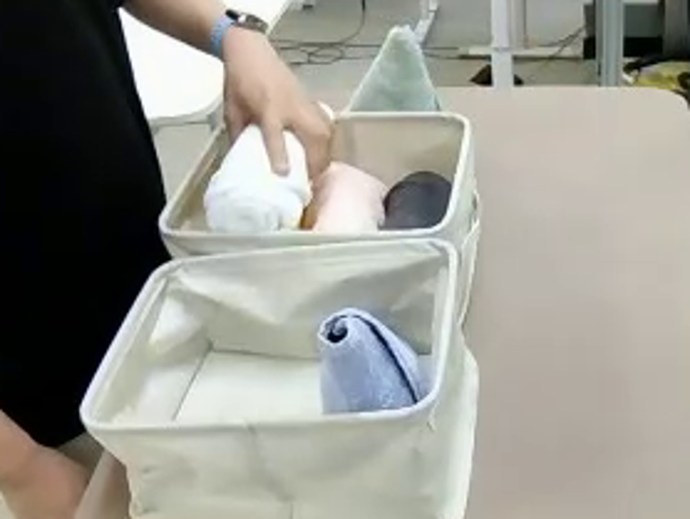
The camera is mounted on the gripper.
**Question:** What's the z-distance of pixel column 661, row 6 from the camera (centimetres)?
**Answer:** Close to 307.5 cm.

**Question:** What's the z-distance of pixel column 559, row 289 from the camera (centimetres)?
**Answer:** Close to 89.2 cm.

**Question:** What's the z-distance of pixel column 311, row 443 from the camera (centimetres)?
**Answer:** Close to 62.2 cm.

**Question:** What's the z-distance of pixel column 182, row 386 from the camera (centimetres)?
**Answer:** Close to 83.1 cm.

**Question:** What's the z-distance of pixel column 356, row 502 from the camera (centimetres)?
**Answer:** Close to 65.8 cm.

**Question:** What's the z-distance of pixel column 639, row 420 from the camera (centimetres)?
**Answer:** Close to 73.4 cm.

